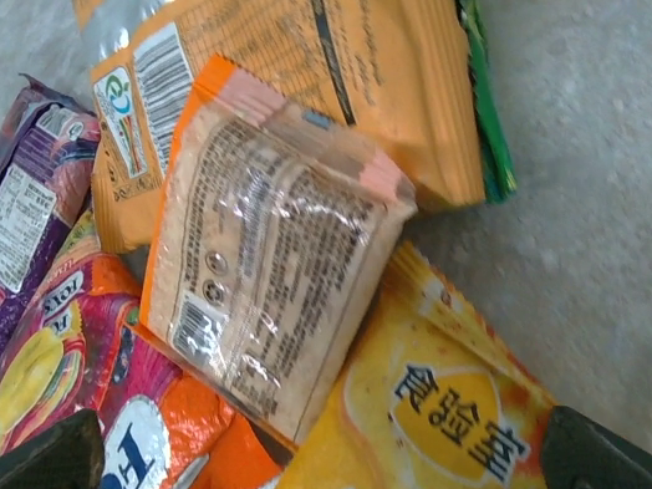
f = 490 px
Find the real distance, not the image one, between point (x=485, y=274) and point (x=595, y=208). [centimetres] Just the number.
3

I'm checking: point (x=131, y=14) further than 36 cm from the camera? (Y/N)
N

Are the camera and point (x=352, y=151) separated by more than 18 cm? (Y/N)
N

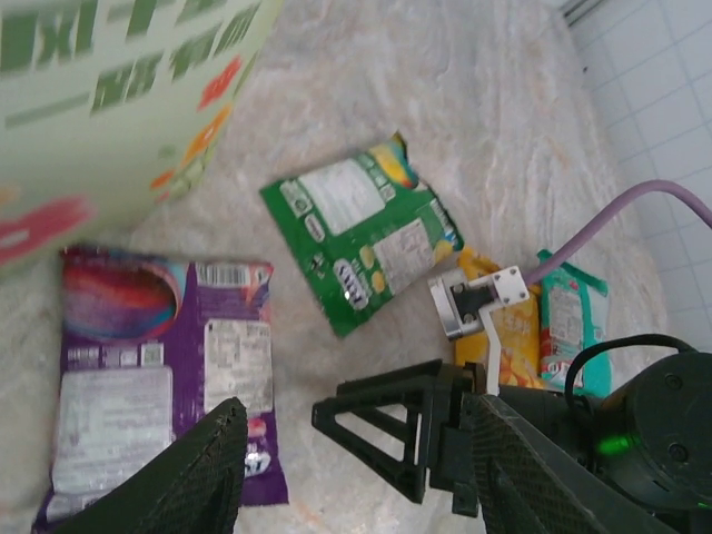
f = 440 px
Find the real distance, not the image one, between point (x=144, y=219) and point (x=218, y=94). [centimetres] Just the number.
14

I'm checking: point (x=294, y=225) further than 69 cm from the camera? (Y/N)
N

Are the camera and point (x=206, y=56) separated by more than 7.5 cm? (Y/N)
Y

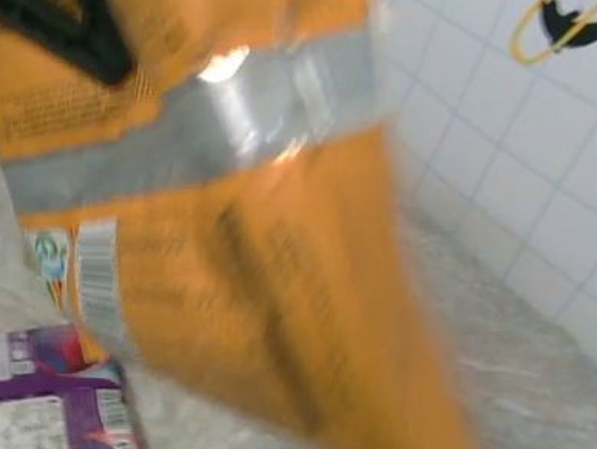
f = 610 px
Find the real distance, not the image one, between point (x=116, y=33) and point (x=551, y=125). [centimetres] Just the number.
55

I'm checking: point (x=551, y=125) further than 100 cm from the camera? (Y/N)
N

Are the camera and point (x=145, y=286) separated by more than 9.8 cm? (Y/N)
Y

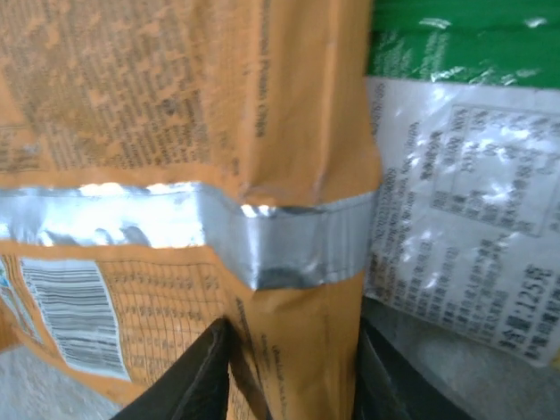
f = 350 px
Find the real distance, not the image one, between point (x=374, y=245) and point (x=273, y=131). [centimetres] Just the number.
3

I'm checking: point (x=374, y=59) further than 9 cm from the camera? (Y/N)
N

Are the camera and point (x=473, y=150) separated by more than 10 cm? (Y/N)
N

